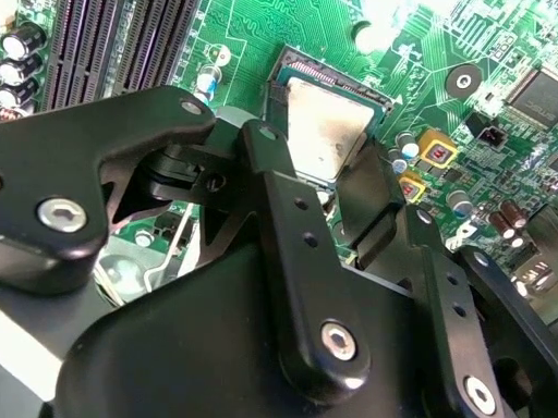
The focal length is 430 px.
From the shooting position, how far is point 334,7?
13.1 centimetres

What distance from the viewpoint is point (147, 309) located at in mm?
64

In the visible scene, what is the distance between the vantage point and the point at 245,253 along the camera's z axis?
84 millimetres

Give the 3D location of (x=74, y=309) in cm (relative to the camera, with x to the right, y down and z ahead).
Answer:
(-3.1, 1.5, 6.7)

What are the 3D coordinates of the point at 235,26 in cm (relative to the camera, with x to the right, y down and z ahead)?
(-1.3, -5.7, 13.5)

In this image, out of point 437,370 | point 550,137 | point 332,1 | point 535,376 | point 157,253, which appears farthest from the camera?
point 157,253

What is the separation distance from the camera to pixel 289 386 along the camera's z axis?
0.065 metres

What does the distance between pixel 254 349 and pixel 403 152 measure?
0.351 ft

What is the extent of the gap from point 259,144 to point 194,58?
51 millimetres

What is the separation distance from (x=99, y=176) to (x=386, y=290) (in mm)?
63

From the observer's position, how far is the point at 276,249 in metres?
0.080

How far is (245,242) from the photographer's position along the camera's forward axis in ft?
0.318

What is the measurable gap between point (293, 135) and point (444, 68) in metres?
0.055

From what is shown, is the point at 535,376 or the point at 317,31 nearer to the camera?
the point at 535,376

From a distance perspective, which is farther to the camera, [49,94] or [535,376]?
[49,94]

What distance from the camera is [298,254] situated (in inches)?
3.14

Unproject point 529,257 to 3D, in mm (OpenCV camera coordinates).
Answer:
(111, 22, 189)

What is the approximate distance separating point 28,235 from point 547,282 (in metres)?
0.200

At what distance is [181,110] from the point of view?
10.6cm

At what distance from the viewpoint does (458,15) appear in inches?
5.17

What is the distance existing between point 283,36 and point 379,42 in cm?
3.1

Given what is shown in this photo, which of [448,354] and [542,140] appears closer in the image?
[448,354]

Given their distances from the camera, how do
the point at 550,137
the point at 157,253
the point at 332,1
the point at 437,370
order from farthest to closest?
1. the point at 157,253
2. the point at 550,137
3. the point at 332,1
4. the point at 437,370
